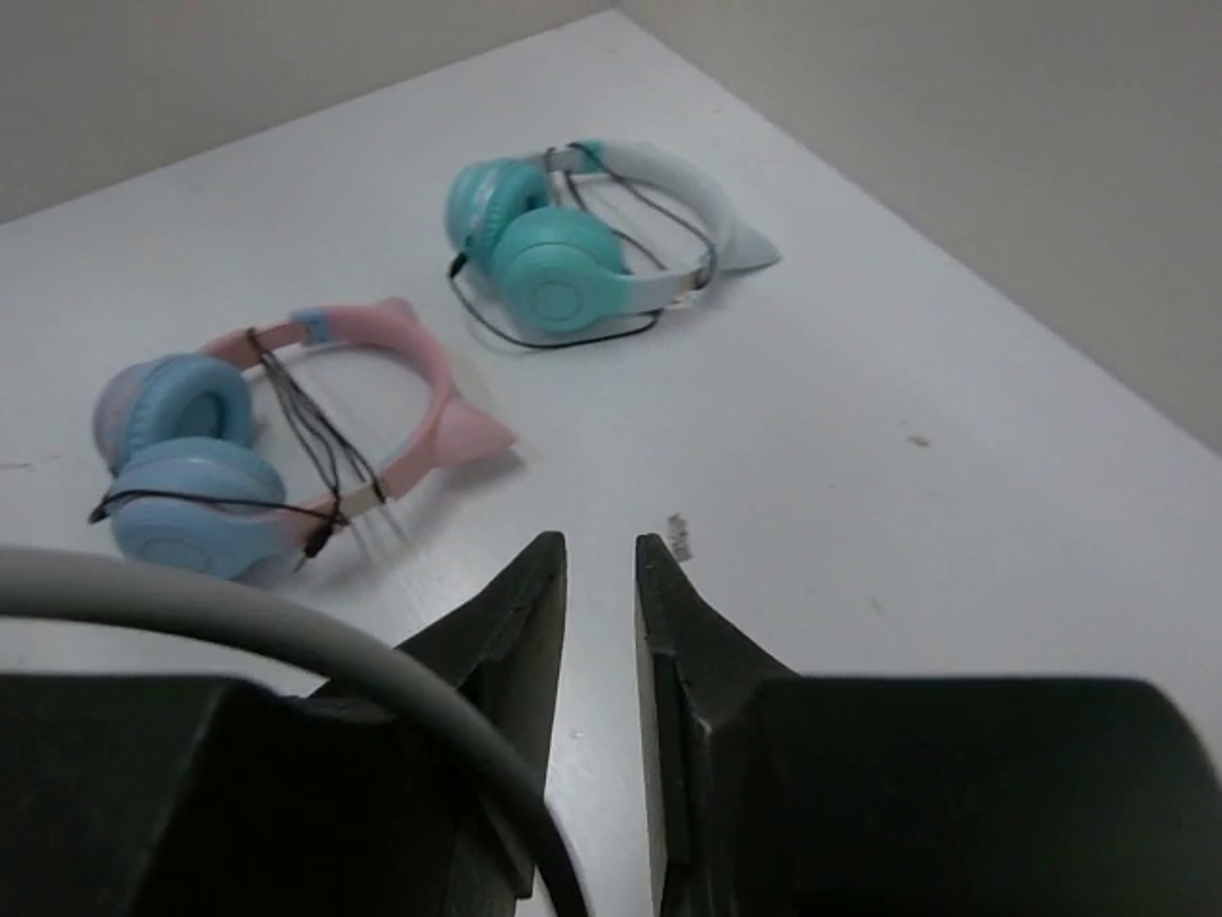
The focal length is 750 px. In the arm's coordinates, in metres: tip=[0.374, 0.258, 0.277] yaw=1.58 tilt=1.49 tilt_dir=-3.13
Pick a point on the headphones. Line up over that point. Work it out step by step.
Headphones: at (172, 419)
Spot straight below the gripper: (614, 801)
Gap right in the image ≈ -0.246 m
Gap up in the image ≈ 0.180 m
Image right, in the arm's axes = (cos(yaw), sin(yaw)) = (cos(1.58), sin(1.58)) = (-0.009, 1.000)
Image up, in the arm's axes = (-sin(yaw), cos(yaw)) = (-1.000, -0.009)
Move = gap right × image right + gap up × image up = -0.246 × (-0.009, 1.000) + 0.180 × (-1.000, -0.009) = (-0.178, -0.248) m
Target = tip + move = (0.374, 0.258) + (-0.178, -0.248) = (0.196, 0.010) m
Length of the move = √((-0.178)² + (-0.248)²) = 0.305 m
Lined up to begin with (within 0.02 m)? 0.305 ≥ 0.02, so no
